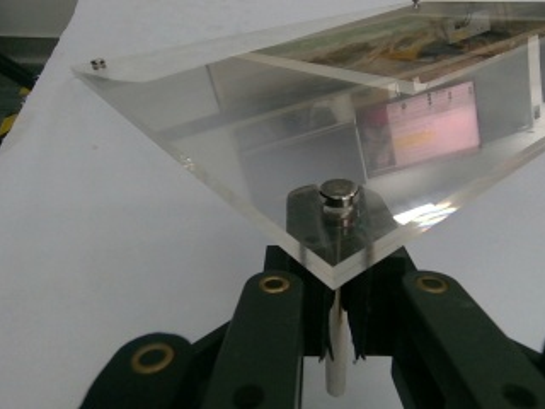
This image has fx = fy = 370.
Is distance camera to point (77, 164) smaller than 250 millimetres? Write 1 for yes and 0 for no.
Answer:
1
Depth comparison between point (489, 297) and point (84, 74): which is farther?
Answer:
point (84, 74)
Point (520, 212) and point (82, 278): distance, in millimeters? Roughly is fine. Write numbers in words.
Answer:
two hundred fifteen millimetres
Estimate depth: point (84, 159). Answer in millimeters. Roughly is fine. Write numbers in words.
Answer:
one hundred ninety-five millimetres
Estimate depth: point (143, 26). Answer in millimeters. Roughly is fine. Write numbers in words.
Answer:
three hundred four millimetres
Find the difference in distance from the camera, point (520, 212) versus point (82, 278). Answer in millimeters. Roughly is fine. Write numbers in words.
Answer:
forty-two millimetres
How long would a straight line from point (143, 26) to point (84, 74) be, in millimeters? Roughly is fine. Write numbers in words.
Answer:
eighty-eight millimetres
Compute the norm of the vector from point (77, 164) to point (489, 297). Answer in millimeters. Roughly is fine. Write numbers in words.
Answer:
two hundred six millimetres
